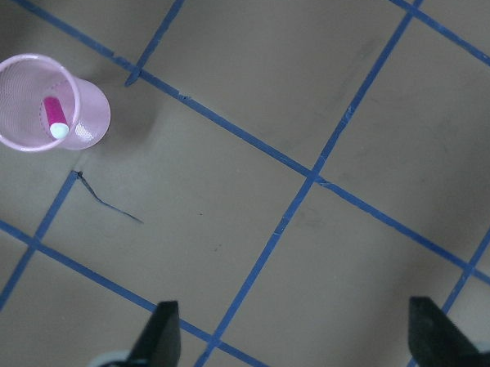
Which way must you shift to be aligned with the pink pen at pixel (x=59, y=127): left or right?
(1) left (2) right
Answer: (1)
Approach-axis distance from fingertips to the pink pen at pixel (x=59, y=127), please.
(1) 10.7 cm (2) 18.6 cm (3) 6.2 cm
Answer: (2)
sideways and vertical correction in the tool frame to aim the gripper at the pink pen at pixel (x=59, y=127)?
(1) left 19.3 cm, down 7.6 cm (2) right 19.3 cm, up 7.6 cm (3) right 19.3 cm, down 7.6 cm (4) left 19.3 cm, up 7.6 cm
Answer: (4)
